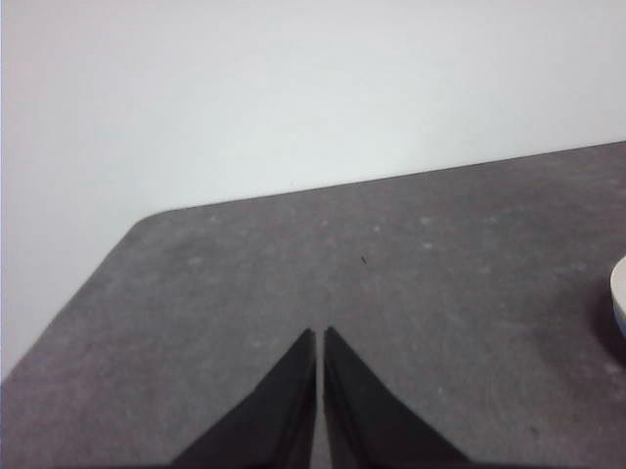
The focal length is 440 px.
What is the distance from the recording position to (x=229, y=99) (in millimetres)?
681

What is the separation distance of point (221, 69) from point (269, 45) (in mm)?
80

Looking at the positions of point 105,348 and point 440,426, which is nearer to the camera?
point 440,426

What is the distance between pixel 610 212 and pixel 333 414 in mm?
551

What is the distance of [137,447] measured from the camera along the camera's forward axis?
0.310m

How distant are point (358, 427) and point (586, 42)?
797mm

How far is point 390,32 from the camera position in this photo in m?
0.658

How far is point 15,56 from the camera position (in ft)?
2.085

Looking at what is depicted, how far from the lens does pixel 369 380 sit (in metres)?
0.092

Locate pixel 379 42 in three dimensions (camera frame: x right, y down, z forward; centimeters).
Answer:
(8.7, -28.7, 66.3)

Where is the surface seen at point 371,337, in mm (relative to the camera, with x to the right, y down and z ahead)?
(44, 88, 381)

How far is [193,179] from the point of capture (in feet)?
2.386

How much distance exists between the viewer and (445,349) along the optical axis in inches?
14.00

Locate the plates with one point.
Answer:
[618, 292]

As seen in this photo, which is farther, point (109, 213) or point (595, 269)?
point (109, 213)

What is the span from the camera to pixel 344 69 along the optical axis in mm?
674

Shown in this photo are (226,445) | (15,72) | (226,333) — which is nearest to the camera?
(226,445)

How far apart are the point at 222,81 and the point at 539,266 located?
0.504 meters
